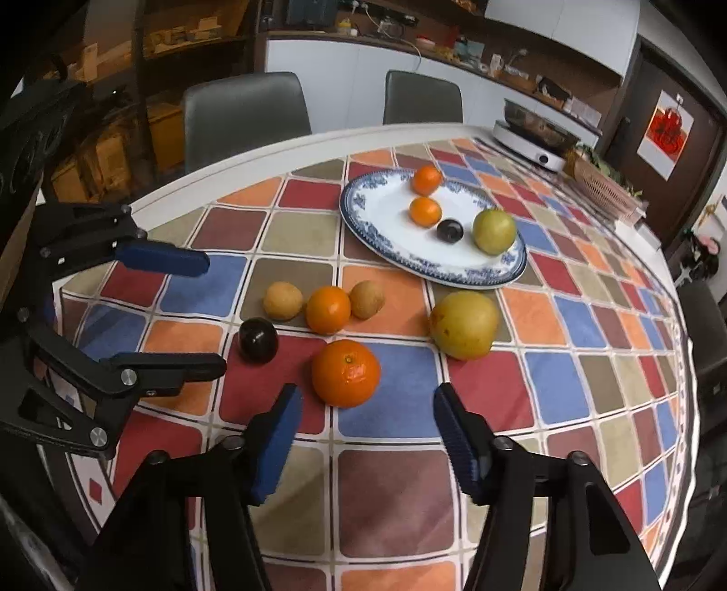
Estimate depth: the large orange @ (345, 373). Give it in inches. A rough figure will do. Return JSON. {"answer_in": 6}
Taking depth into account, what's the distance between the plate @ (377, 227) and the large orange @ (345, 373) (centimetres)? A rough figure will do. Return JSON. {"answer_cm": 17}
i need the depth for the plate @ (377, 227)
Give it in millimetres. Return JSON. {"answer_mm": 268}
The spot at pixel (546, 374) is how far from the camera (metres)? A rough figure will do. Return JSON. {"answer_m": 0.20}
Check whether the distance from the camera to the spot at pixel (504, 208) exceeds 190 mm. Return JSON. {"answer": true}
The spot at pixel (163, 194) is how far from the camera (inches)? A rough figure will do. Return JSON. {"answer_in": 11}
